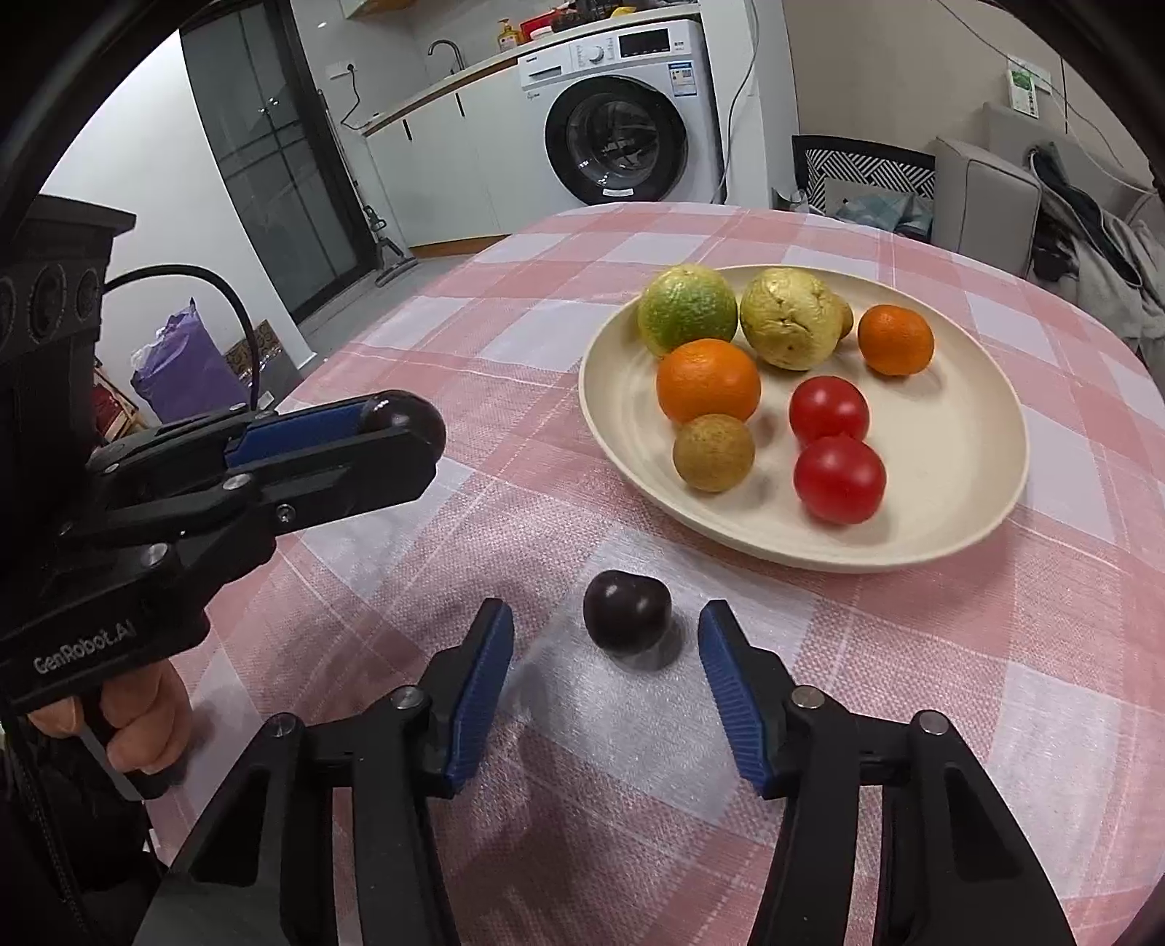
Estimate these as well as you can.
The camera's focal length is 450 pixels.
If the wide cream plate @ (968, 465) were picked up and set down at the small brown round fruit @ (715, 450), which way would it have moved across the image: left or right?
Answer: left
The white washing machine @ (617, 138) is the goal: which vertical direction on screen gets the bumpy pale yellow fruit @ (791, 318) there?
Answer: up
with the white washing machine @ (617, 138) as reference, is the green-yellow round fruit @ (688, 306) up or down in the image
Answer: down
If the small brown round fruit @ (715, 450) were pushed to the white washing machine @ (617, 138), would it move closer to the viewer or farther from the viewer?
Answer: farther
